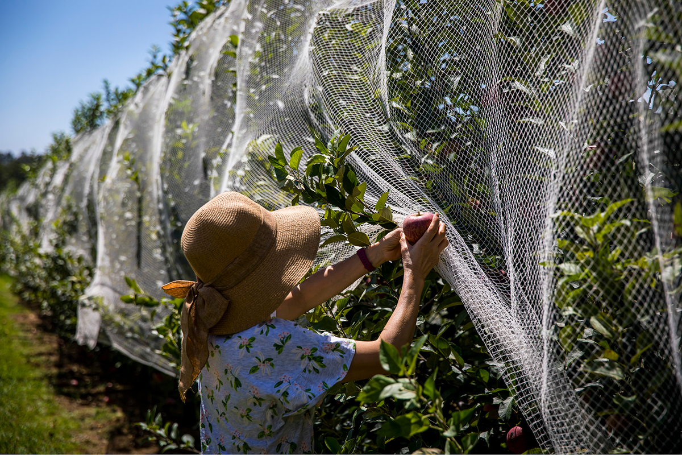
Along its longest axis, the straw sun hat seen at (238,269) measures 43 centimeters.
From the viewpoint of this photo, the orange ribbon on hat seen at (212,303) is 118 centimeters away.
